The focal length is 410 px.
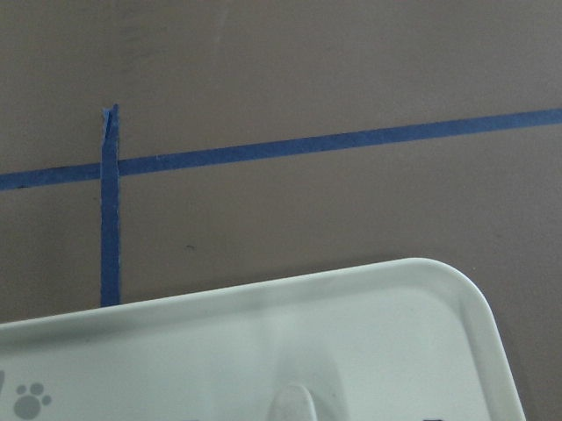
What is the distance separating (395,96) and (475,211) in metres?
0.082

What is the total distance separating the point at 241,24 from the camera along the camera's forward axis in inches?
10.30

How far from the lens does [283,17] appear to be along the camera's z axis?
26.4 centimetres

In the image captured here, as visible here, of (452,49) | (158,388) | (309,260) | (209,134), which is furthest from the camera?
(452,49)

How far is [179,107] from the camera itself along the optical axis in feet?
0.788

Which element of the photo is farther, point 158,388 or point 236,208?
point 236,208

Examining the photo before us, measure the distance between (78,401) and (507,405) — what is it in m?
0.197

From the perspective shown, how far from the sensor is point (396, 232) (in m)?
0.217

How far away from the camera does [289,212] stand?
0.721 ft

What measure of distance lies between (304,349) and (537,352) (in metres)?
0.114

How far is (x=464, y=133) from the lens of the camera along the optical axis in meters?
0.238

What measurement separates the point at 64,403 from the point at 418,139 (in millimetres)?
226

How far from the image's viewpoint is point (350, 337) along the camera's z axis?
0.198 m

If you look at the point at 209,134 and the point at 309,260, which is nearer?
the point at 309,260

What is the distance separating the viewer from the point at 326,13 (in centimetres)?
26.6

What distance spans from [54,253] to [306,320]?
0.134 m

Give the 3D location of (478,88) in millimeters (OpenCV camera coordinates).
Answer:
(120, -76, 248)

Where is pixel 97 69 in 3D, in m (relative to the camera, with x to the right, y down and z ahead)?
(-0.112, -0.087, 0.248)

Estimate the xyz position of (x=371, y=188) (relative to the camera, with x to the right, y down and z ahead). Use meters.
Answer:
(0.050, -0.014, 0.225)

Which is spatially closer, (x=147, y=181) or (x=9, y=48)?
(x=147, y=181)

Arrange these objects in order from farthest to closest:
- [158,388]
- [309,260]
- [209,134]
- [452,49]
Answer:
[452,49] → [209,134] → [309,260] → [158,388]

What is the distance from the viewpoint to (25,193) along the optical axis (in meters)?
0.221

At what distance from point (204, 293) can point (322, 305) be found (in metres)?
0.058
